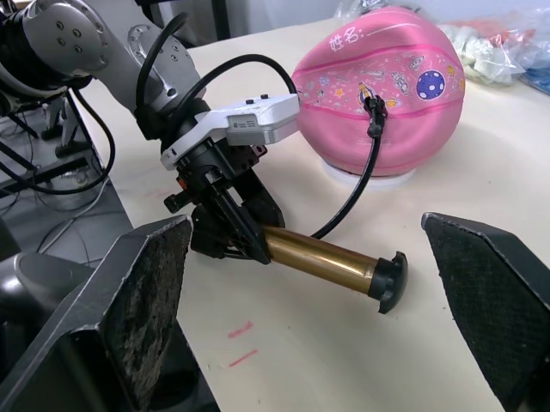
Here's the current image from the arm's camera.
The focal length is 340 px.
Judging by eye, the surface at <357, 300> is 26 cm from the camera.
How much farther the surface at <357, 299> is than the surface at <162, 320> from the camera: 19 cm.
Looking through the camera, the surface at <330, 318> is about 26 cm away.
Seen from the camera, of the surface at <401, 151> and the surface at <350, 364> the further one is the surface at <401, 151>.
Seen from the camera, the surface at <229, 185> lies at a depth of 25 cm.
distance from the surface at <330, 318> to the surface at <357, 300> is roughly 3 cm
